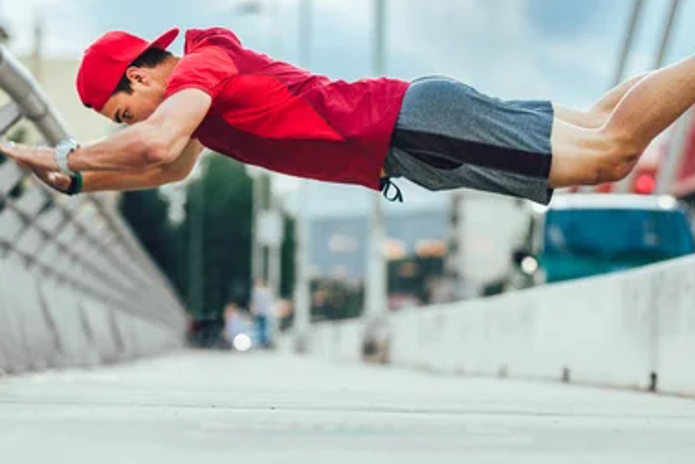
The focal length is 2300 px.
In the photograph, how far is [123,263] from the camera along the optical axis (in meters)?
24.8

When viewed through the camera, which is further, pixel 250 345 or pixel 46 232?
pixel 250 345

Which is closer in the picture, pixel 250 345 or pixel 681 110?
pixel 681 110

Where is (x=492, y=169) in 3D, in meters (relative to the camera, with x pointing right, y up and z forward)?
(0.48, 0.21, 7.65)

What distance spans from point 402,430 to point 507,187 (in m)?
1.88

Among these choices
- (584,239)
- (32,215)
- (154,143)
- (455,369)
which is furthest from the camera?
(584,239)

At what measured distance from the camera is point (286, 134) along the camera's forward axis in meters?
7.50

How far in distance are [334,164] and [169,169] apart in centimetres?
81

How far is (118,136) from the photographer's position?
285 inches

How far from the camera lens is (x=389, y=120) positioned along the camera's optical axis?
7494 mm

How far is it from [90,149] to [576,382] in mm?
7150

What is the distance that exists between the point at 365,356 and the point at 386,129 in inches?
895

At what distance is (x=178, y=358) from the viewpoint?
33.3 meters

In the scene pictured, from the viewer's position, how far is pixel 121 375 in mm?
14907

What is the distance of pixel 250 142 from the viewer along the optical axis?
298 inches

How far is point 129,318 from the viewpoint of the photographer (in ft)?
84.0

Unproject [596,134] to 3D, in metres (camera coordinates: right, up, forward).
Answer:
(0.85, 0.33, 7.76)

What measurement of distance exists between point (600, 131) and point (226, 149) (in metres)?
1.27

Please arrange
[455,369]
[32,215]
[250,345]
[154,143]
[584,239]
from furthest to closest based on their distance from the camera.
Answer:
1. [250,345]
2. [584,239]
3. [455,369]
4. [32,215]
5. [154,143]

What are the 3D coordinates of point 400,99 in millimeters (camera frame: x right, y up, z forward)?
(175, 435, 7554)

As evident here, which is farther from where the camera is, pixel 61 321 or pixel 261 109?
pixel 61 321

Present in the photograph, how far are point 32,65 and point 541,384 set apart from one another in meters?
58.0

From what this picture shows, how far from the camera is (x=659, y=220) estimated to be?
25888mm
